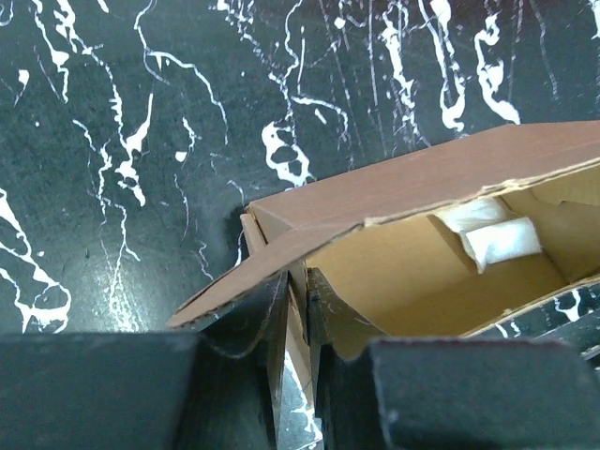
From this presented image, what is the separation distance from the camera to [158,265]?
0.692 feet

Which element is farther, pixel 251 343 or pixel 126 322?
pixel 126 322

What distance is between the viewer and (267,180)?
22.7 cm

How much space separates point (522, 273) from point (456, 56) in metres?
0.158

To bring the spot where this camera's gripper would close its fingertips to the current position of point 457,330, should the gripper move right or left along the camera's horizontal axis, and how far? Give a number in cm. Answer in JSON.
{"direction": "right", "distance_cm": 9.1}

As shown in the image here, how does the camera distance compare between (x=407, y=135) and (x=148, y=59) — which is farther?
(x=407, y=135)

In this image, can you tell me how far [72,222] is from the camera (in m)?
0.200

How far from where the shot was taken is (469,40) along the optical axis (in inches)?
10.41

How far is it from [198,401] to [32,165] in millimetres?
214

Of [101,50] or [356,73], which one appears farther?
[356,73]

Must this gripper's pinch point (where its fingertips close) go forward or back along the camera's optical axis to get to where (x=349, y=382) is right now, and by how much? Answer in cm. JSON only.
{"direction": "back", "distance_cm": 10.1}

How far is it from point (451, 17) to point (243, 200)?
201 mm

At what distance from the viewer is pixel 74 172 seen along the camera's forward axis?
0.659ft

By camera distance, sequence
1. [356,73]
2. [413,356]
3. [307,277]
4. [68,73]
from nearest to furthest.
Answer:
[413,356]
[307,277]
[68,73]
[356,73]

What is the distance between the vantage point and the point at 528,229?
238mm

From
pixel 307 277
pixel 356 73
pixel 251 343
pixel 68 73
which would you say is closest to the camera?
pixel 251 343

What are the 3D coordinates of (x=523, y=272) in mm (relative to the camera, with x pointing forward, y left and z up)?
(234, -143, -28)

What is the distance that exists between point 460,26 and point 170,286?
0.268m

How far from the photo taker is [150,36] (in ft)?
0.693

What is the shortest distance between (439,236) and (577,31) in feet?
0.696

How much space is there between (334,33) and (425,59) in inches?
2.68

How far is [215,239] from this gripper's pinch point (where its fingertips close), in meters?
0.086

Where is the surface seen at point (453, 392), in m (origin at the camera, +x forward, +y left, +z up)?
(0.031, -0.013, -0.014)

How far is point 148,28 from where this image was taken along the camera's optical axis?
21.1 cm

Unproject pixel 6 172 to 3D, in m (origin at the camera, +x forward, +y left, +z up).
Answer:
(0.193, 0.158, 0.030)

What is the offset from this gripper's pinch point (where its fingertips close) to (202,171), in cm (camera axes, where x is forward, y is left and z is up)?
(6.8, 5.7, 5.3)

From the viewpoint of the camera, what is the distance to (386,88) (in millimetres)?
248
